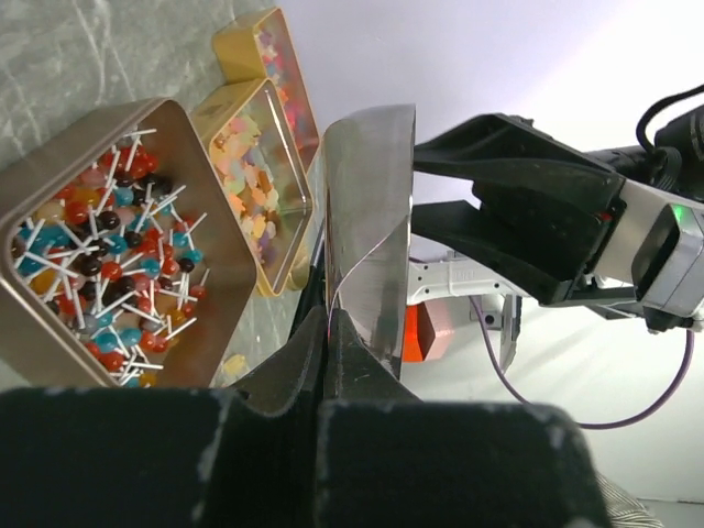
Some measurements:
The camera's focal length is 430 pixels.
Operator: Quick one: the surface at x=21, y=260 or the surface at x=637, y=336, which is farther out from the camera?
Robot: The farther one is the surface at x=637, y=336.
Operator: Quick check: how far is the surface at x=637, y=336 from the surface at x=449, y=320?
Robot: Straight line: 26.8 inches.
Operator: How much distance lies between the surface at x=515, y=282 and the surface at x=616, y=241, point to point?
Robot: That's roughly 2.4 inches.
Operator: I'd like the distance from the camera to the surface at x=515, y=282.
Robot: Depth: 10.9 inches.
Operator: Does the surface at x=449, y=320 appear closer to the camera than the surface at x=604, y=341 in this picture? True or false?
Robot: true
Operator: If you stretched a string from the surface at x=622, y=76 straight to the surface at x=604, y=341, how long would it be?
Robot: They're about 37.1 inches apart.
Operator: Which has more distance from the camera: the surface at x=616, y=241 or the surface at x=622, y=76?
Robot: That's the surface at x=622, y=76.
